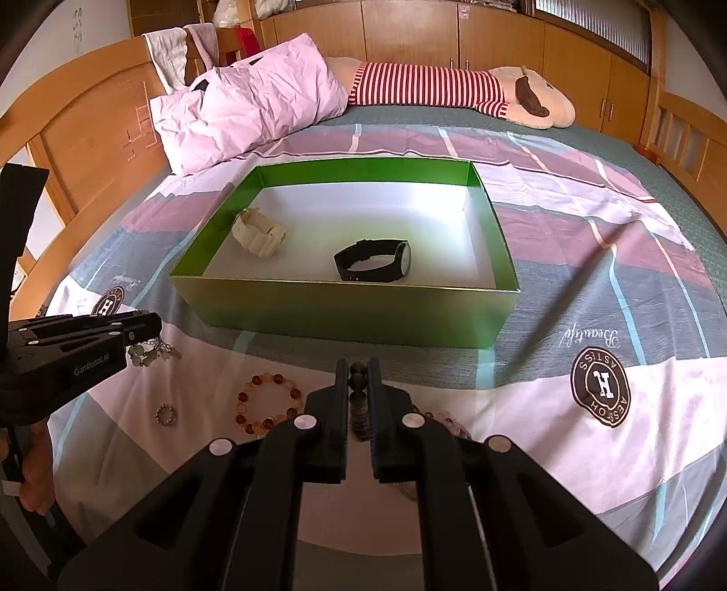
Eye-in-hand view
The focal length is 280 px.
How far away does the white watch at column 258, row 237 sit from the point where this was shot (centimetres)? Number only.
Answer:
27
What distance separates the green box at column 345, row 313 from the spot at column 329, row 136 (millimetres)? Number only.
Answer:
548
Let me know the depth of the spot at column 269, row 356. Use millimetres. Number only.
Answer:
227
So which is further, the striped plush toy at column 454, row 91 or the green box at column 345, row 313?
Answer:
striped plush toy
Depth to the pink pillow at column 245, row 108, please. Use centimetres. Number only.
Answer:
52
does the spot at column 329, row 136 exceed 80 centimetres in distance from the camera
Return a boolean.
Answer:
False
